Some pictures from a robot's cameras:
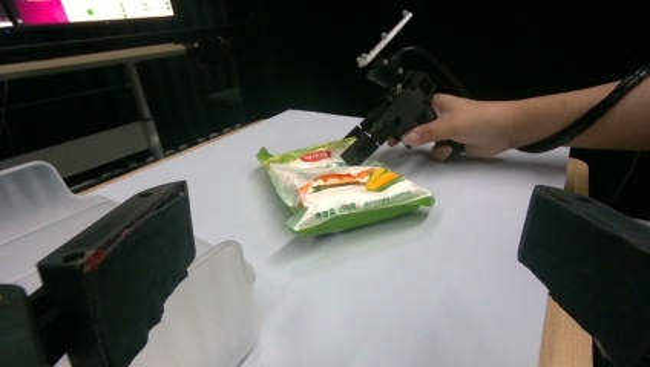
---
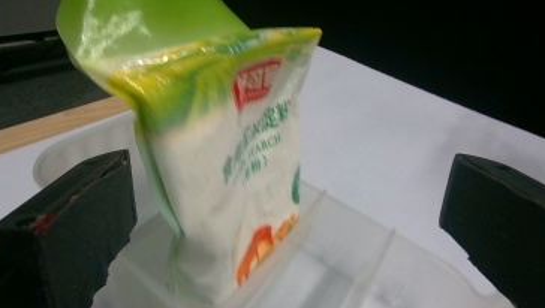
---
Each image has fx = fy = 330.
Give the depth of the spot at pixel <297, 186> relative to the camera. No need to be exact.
approximately 21 centimetres
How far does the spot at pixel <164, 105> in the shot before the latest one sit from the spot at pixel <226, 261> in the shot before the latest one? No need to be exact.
approximately 245 centimetres
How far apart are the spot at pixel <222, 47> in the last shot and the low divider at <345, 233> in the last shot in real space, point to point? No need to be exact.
approximately 17 centimetres
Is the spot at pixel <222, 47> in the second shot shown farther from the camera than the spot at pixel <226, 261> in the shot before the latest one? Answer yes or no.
no
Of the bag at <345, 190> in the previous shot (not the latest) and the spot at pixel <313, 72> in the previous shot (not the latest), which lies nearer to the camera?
the bag at <345, 190> in the previous shot (not the latest)
